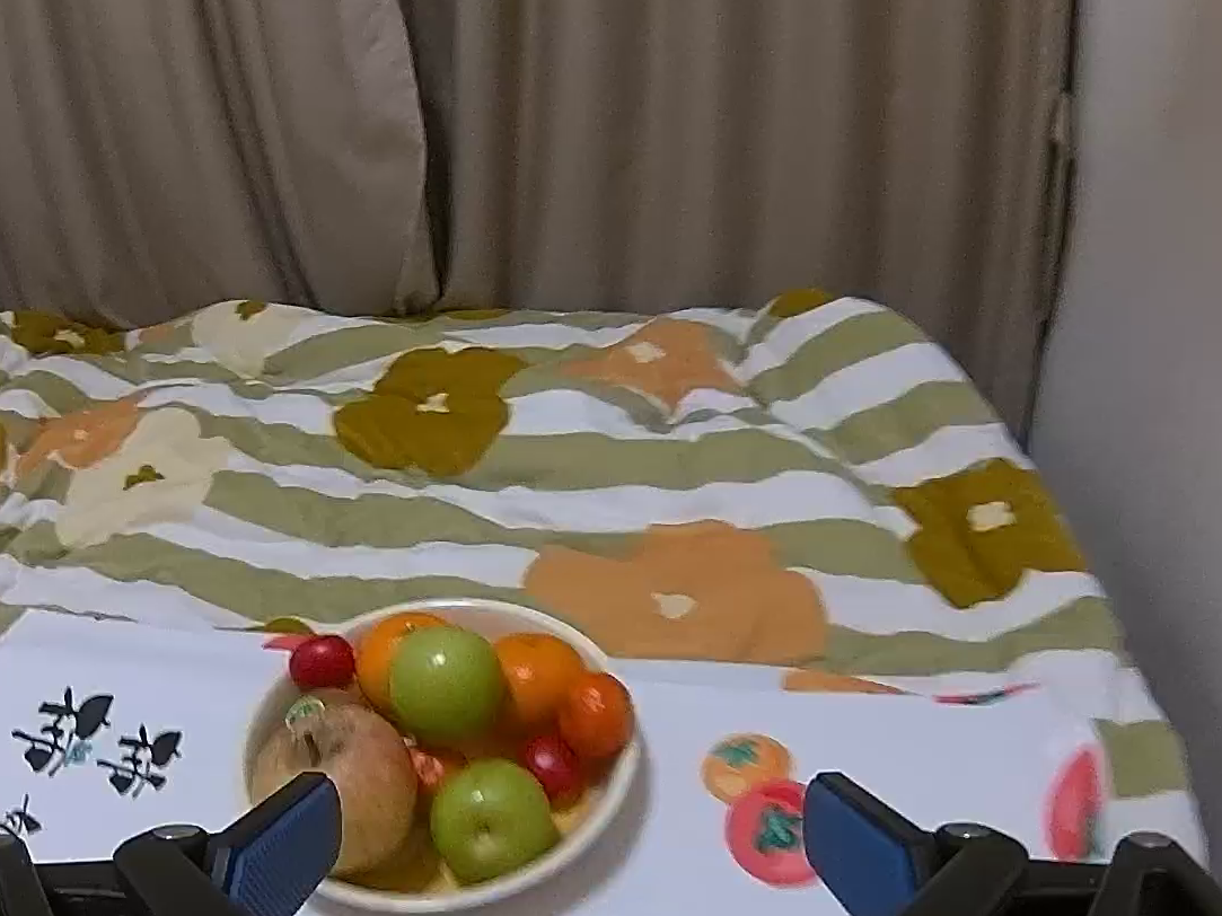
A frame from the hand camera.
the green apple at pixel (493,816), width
2.1 inches

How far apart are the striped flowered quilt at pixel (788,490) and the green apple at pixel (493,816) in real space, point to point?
24.2 inches

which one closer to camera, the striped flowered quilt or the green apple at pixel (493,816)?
The green apple

